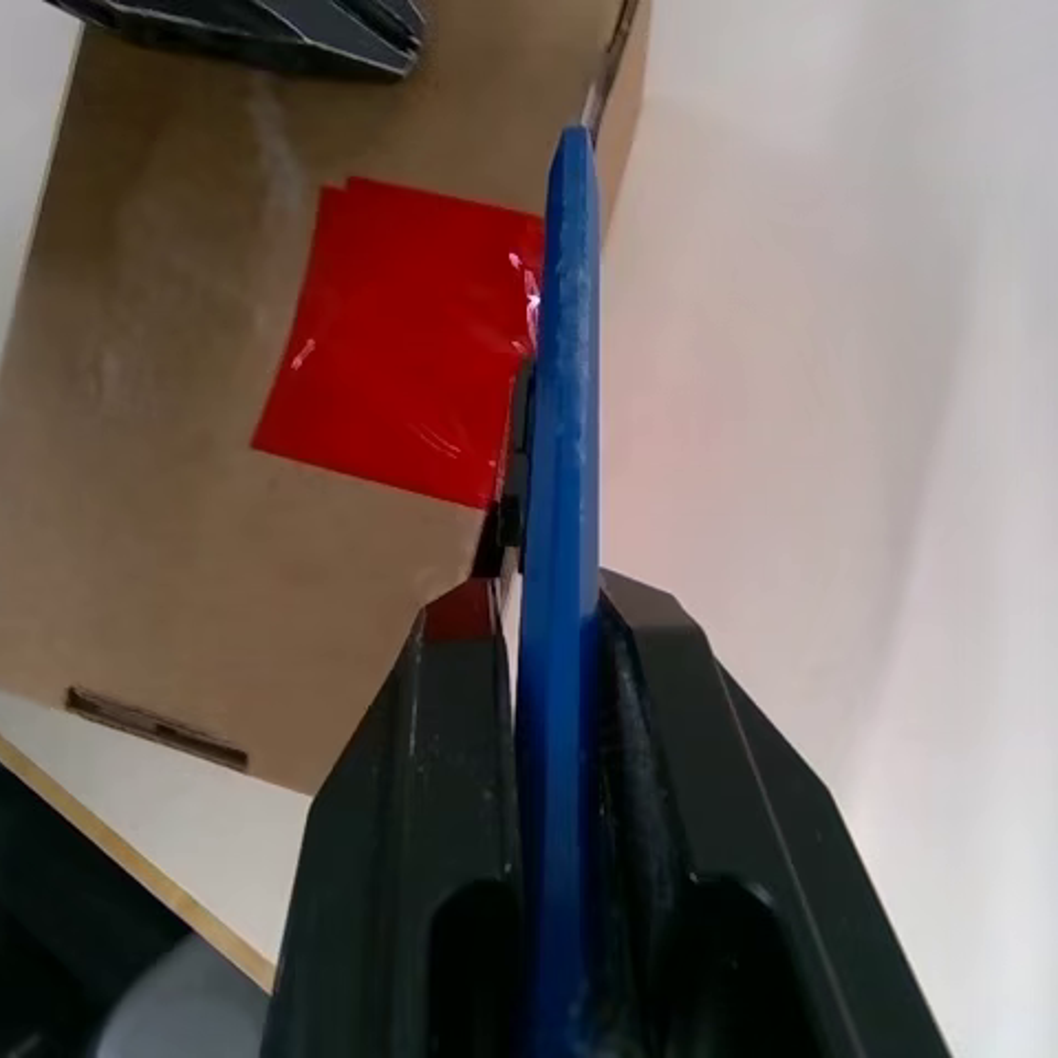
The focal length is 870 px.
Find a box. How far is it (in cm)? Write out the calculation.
Position in the image: (188, 574)
Opposite edges: (191, 750), (357, 85)
Size in pixels = sqrt((357 - 191)**2 + (750 - 85)**2) = 685 px
Real size ~ 9.9 cm
Depth = focal length * real size / size in pixels = 870 * 9.9 / 685 = 12.6 cm
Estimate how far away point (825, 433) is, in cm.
17.6
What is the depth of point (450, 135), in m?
0.12
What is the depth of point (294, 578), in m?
0.12
